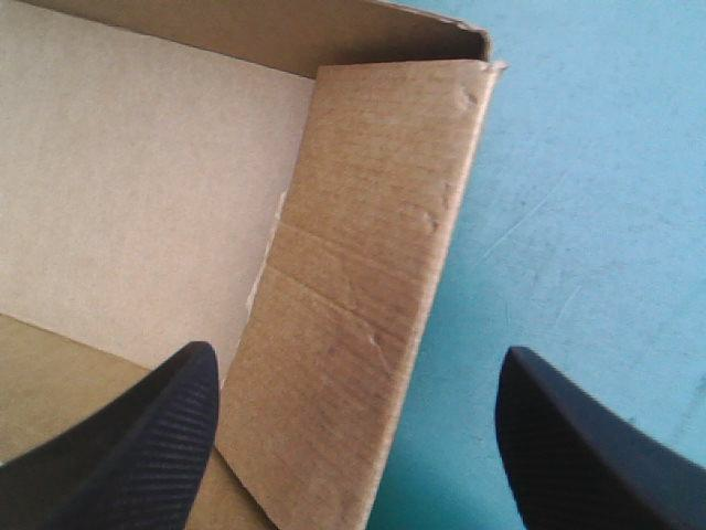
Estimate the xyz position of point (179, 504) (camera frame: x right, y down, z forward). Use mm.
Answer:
(-31, 48, 100)

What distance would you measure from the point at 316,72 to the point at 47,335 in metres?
0.199

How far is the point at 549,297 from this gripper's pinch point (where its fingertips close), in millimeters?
175

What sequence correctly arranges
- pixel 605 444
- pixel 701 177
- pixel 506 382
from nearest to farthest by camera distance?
1. pixel 605 444
2. pixel 506 382
3. pixel 701 177

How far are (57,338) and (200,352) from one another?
0.226 meters

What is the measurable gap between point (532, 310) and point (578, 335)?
24 mm

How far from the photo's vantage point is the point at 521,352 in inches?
4.50

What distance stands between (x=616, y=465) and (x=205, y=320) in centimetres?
24.3

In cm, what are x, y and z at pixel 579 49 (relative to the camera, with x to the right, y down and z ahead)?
(11.1, -9.3, 26.8)

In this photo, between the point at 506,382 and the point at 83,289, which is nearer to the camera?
the point at 506,382

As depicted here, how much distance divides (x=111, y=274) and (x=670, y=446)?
293mm

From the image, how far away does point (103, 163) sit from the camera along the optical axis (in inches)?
11.70

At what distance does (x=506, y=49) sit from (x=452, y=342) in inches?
5.87

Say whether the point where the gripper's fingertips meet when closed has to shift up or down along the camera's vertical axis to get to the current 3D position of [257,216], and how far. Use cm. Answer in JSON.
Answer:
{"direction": "up", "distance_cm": 4.4}

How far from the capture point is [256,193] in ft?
0.941

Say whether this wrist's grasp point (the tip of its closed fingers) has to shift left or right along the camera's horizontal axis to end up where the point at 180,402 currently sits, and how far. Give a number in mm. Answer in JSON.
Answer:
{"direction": "left", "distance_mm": 32}

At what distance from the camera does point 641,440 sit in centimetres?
8.4

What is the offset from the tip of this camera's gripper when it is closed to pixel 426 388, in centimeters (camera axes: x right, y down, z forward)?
(3.7, 4.3, 15.4)

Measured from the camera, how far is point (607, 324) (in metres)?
0.264

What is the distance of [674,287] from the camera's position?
0.261m

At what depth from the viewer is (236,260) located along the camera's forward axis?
288mm

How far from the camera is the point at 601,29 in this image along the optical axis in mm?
267

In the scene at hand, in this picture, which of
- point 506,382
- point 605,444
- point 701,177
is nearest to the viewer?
point 605,444

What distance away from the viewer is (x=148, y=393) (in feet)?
0.307

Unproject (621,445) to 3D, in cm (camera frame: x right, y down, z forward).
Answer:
(4.0, 3.0, 8.1)

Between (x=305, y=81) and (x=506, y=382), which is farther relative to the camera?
(x=305, y=81)
